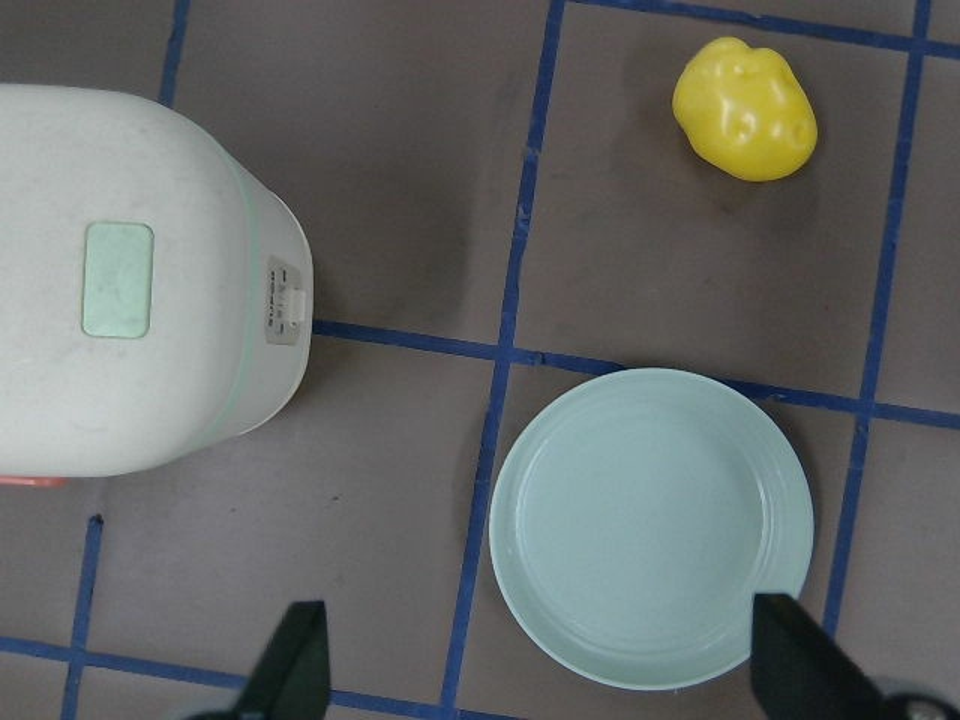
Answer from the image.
Q1. To get the tool pointing straight at the cooker located at (134, 287), which way do I go and by how much in millimeters?
A1. 148 mm to the left; 77 mm up

Q2. Going 220 mm along the direction the fingers point: short of the cooker located at (134, 287) still? (Y/N)
A2. N

